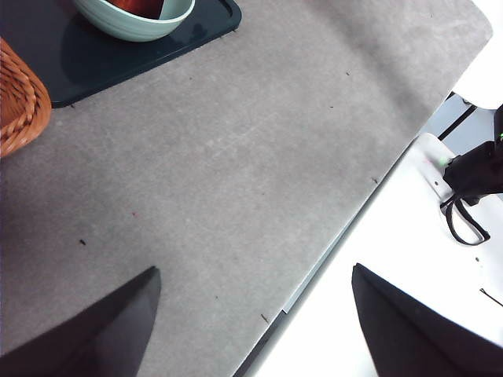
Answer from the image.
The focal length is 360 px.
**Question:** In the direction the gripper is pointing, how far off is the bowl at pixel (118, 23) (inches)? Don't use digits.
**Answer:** Nine inches

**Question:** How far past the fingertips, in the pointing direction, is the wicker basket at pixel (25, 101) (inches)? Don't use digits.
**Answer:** Five inches

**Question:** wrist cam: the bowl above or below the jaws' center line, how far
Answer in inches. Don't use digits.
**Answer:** Up: four inches

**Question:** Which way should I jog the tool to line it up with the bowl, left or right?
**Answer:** Left

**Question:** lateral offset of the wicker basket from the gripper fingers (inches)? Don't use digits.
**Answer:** Left: six inches

